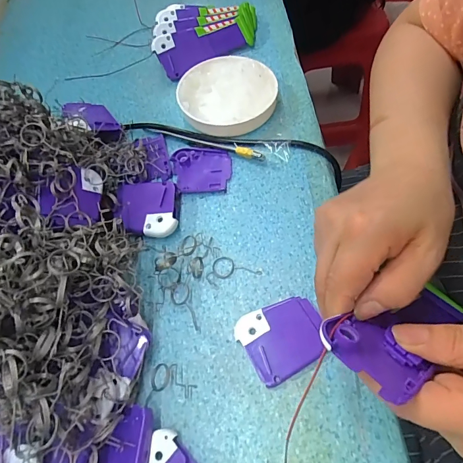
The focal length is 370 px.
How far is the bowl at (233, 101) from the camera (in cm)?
40.9
